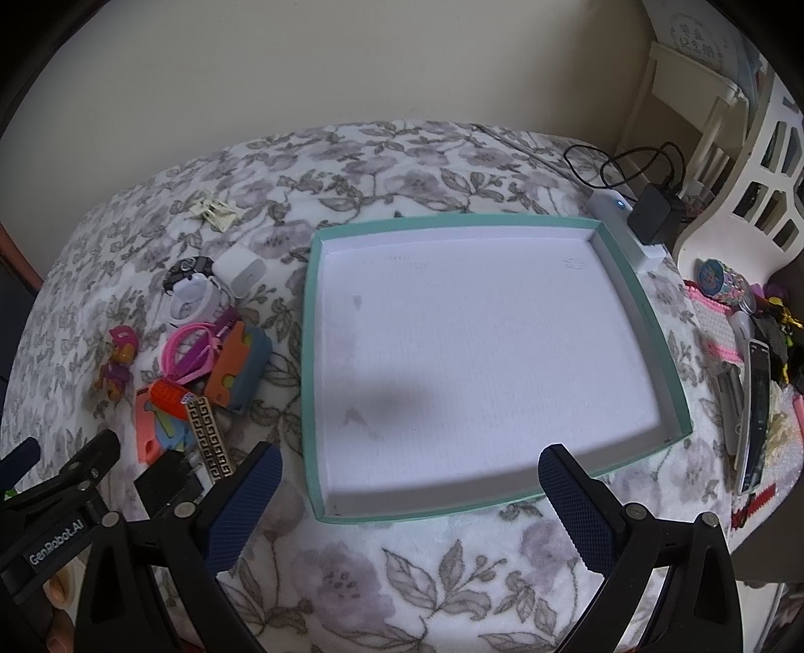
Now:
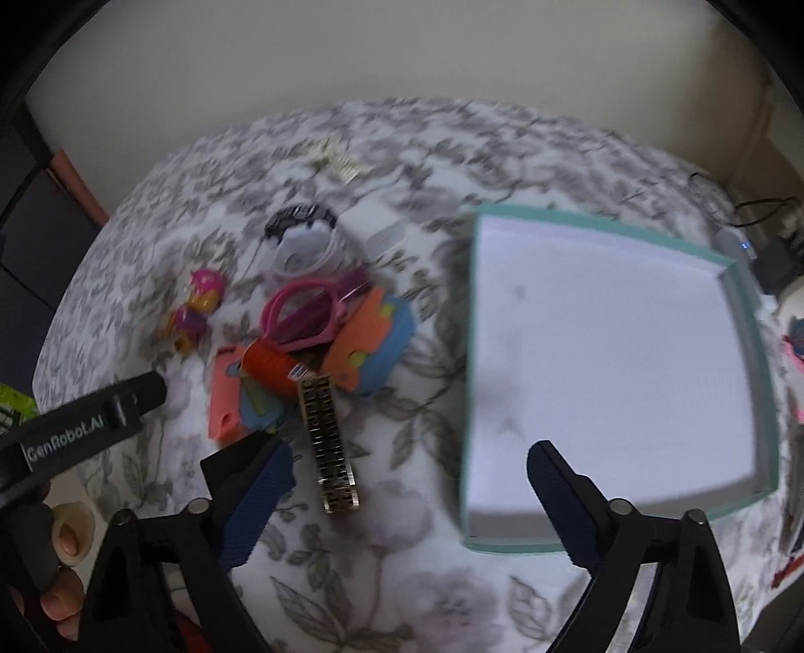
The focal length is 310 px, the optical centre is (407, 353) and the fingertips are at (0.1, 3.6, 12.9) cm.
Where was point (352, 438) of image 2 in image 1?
[237, 444]
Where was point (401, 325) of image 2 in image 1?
[257, 348]
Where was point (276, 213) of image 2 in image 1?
[169, 269]
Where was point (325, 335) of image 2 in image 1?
[207, 366]
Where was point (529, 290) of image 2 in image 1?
[366, 296]
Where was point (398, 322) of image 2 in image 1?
[254, 347]
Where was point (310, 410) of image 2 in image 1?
[196, 425]
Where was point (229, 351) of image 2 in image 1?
[144, 391]
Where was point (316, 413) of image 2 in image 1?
[201, 427]
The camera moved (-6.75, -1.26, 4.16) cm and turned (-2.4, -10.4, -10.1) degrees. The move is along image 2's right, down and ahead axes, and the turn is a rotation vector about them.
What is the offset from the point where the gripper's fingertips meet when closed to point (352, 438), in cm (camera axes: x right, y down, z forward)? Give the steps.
Same point in image 1: (237, 444)
Lens distortion: too large to triangulate
Depth by eye ~ 18.8 cm
Right of the camera ~ -3.4 cm
Down from the camera ~ 5.3 cm
Offset = (right, down, depth) - fingertips = (-3.4, 5.3, 18.8) - (0.1, 3.6, 12.9) = (-3.5, 1.7, 5.9) cm
Would the fingertips close on that exact spot? no
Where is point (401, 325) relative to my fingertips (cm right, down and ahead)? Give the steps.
Same point in image 1: (257, 348)
Lens distortion: too large to triangulate
Depth by eye ~ 19.4 cm
Right of the camera = (x - centre x) * depth / focal length = (401 - 407) * 19.4 / 310 = -0.4 cm
Down from the camera = (y - centre y) * depth / focal length = (325 - 353) * 19.4 / 310 = -1.8 cm
Offset = (right, down, depth) - fingertips = (-0.4, -1.8, 19.4) - (0.1, 3.6, 12.9) = (-0.5, -5.4, 6.5) cm
Would the fingertips close on that exact spot? no
